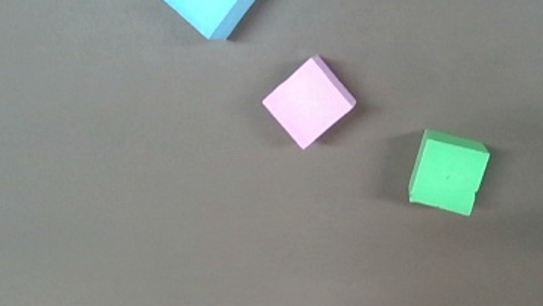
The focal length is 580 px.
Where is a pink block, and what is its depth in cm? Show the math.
Pixel: (307, 103)
Edges: (282, 124), (335, 79)
Size in the image = sqrt((335 - 282)**2 + (124 - 79)**2) = 70 px
Actual size ~ 6.5 cm
Distance from the camera = focal length * actual size / size in the image = 580 * 6.5 / 70 = 53.9 cm
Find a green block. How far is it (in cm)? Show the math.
Pixel: (450, 162)
Edges: (416, 164), (480, 181)
Size in the image = sqrt((480 - 416)**2 + (181 - 164)**2) = 66 px
Actual size ~ 6.2 cm
Distance from the camera = focal length * actual size / size in the image = 580 * 6.2 / 66 = 54.5 cm
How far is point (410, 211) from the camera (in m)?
0.613
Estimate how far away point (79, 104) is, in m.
0.612
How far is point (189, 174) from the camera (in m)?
0.623
